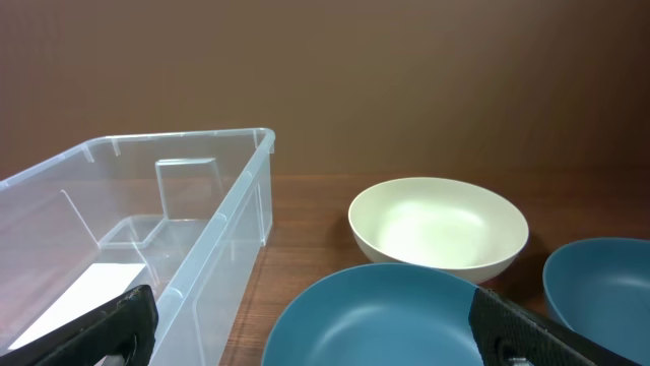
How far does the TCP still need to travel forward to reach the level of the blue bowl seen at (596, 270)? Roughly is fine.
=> Approximately 19 cm.
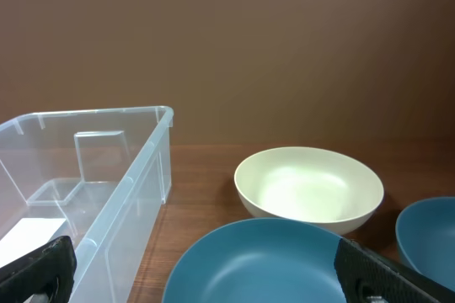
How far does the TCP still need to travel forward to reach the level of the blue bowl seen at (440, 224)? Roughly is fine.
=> Approximately 19 cm.
